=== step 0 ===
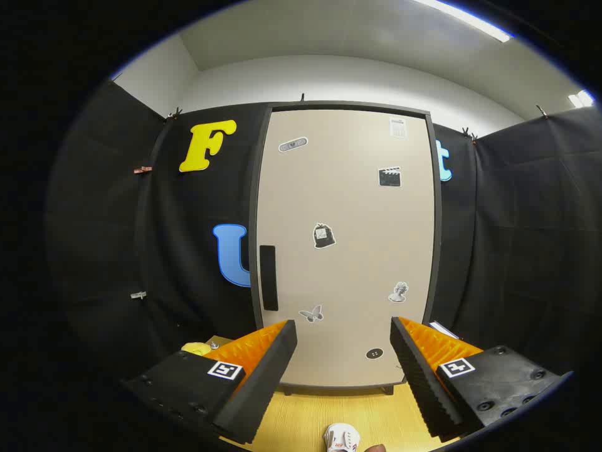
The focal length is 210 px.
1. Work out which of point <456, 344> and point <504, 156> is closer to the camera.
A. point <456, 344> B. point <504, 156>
A
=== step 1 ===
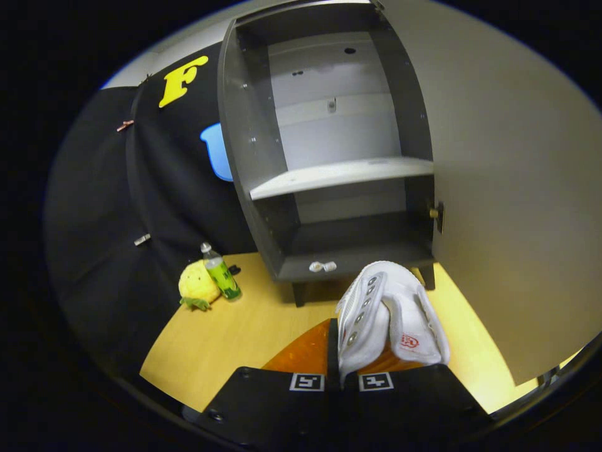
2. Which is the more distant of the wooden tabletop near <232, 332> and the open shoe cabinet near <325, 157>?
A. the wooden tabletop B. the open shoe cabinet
B
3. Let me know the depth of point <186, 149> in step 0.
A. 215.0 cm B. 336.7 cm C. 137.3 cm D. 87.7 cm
D
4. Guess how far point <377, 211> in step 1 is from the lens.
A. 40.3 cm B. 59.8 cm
B
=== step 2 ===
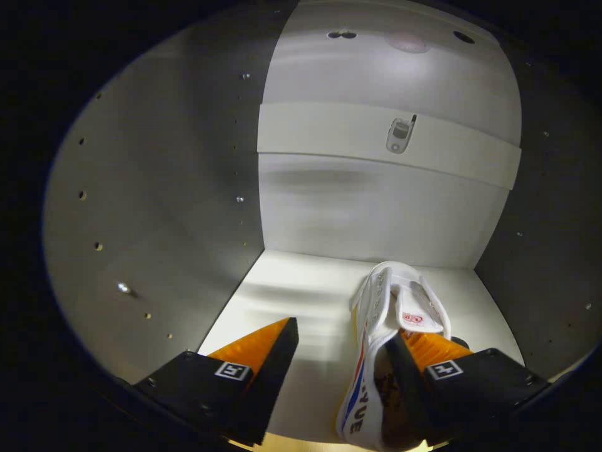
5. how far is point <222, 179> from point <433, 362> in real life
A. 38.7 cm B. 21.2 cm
B
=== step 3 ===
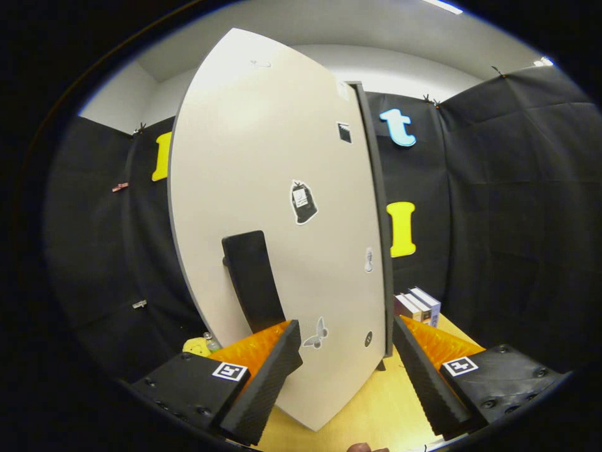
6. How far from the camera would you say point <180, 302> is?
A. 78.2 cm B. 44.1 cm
A
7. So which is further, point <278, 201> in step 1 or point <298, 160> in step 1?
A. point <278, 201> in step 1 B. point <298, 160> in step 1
B
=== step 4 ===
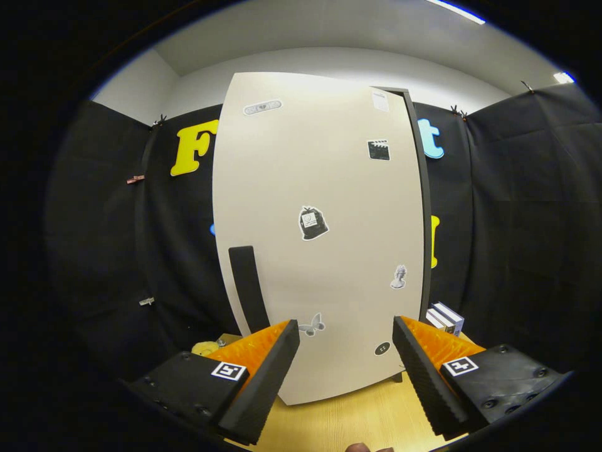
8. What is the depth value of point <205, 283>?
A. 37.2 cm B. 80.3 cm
B
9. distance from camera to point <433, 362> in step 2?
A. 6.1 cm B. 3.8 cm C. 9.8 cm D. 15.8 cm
A
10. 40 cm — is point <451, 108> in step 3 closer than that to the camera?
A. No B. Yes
A
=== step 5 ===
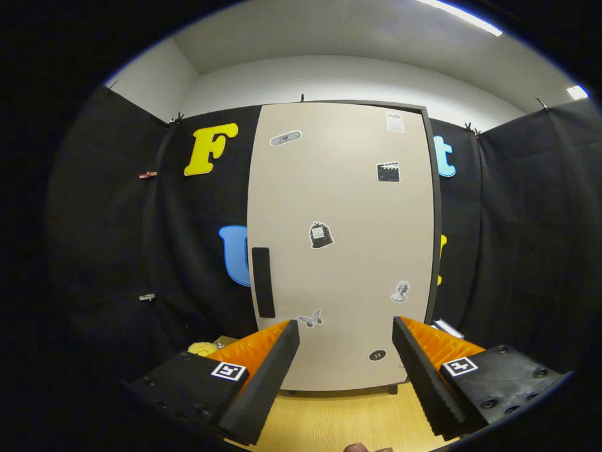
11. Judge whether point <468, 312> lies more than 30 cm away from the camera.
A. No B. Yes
B
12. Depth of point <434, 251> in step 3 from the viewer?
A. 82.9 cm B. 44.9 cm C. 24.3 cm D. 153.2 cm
A
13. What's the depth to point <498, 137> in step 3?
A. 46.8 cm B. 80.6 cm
A
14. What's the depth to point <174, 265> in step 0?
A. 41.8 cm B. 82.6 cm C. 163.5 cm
B
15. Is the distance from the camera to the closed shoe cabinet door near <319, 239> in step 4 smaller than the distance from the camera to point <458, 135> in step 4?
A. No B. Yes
B
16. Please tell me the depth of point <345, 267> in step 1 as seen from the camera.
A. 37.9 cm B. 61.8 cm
A
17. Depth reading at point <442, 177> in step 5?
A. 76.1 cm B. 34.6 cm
A
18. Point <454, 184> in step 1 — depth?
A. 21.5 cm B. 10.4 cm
A
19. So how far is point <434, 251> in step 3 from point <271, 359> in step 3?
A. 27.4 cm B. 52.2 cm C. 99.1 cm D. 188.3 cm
C
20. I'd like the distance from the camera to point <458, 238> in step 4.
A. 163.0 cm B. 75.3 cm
B
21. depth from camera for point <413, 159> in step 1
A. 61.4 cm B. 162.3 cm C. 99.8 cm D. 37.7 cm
D
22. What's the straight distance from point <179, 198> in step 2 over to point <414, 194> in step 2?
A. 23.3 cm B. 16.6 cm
A
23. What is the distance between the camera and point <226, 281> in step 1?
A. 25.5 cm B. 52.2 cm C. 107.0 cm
B
